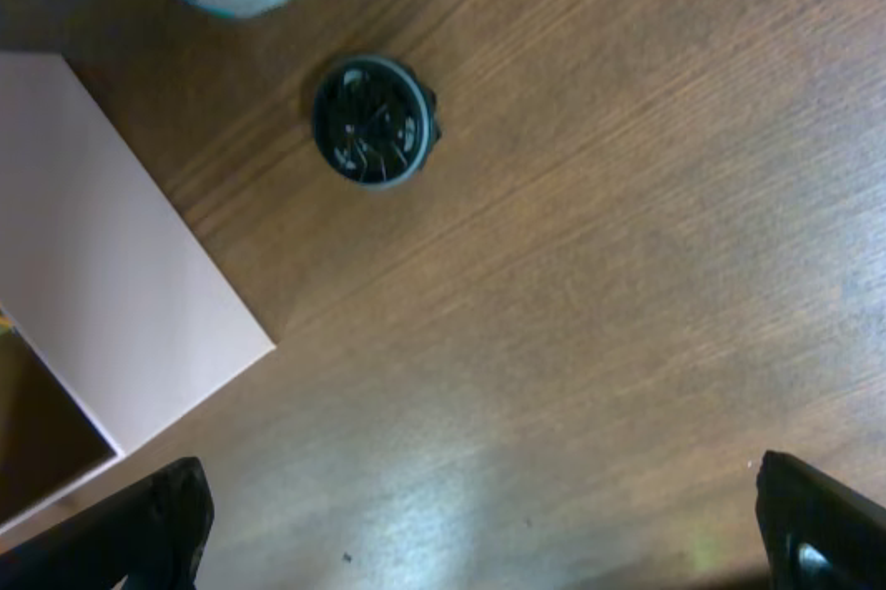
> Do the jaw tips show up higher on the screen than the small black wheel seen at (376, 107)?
No
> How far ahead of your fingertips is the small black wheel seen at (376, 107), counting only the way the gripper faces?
Roughly 15.8 centimeters
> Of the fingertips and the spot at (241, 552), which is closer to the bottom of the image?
The spot at (241, 552)
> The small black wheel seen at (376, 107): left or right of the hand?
Left
